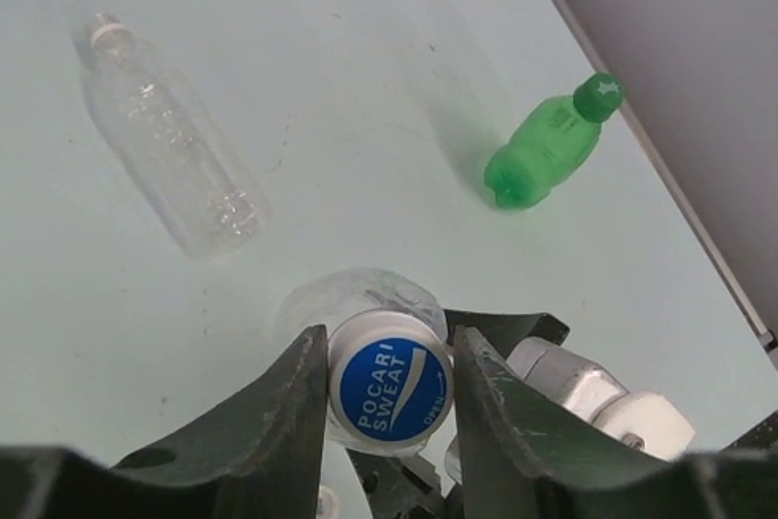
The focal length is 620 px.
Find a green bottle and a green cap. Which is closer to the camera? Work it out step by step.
Green bottle: at (554, 140), depth ~ 48.8 cm
Green cap: at (600, 94), depth ~ 44.0 cm
Compare the depths: 44.0 < 48.8
Closer: green cap
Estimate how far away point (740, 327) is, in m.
0.615
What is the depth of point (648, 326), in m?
0.583
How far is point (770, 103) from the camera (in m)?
0.594
